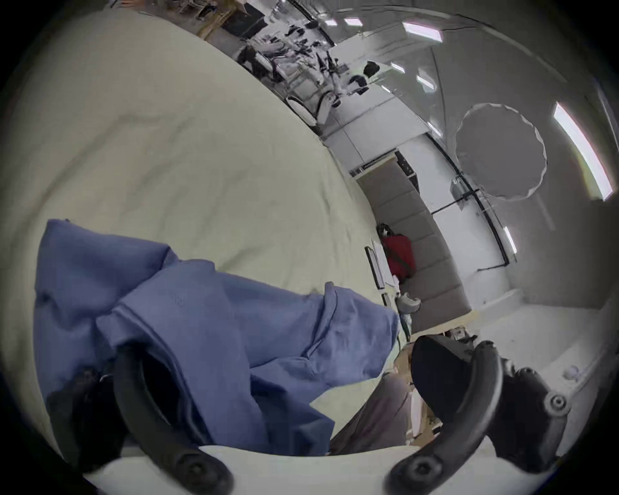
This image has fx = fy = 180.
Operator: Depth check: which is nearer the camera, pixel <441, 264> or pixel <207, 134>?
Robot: Pixel <207, 134>
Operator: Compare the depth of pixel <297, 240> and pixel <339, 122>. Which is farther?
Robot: Pixel <339, 122>
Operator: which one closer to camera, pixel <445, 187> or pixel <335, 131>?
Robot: Pixel <335, 131>
